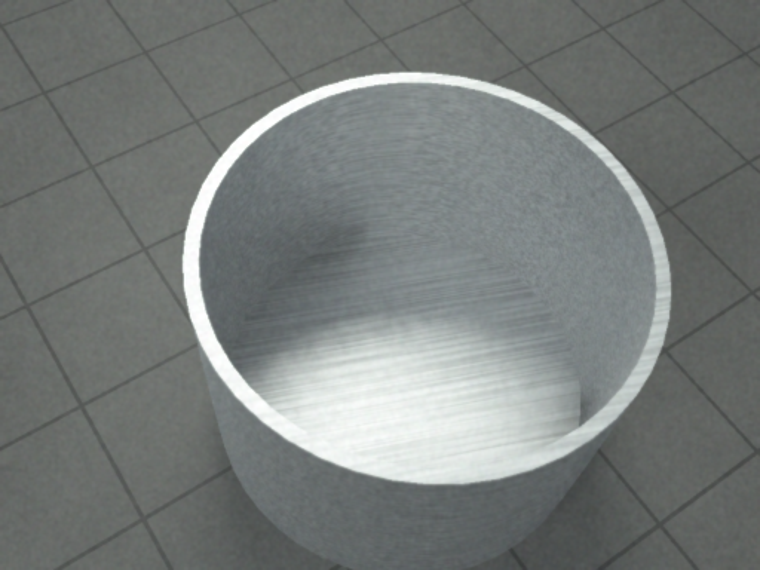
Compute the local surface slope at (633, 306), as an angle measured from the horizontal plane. 90 degrees.
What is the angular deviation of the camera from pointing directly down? 32 degrees.
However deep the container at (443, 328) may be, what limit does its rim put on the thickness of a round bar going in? 11.7 centimetres.
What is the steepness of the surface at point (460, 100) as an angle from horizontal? 90 degrees.
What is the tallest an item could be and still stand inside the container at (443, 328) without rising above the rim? 7.8 centimetres.
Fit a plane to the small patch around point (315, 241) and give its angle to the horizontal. 89 degrees.
